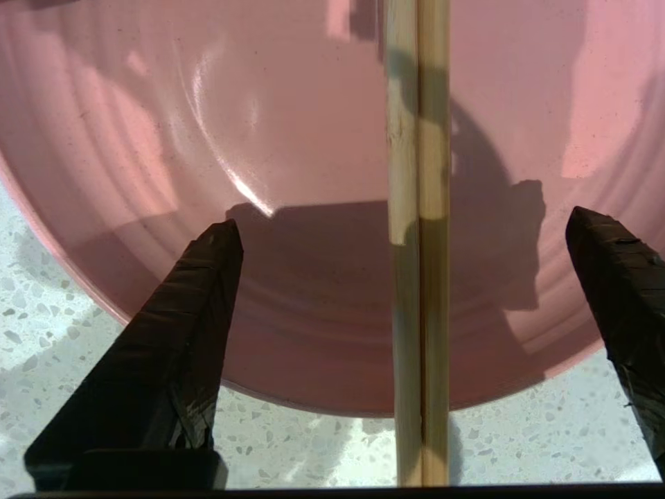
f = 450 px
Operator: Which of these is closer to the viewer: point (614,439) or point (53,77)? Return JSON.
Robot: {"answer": "point (53,77)"}
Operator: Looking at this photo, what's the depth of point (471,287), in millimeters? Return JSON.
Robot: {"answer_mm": 143}
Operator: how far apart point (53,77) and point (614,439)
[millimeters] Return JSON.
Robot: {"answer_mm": 228}
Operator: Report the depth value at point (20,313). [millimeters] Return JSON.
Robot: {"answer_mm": 142}
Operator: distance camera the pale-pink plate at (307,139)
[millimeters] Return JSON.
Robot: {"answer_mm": 135}
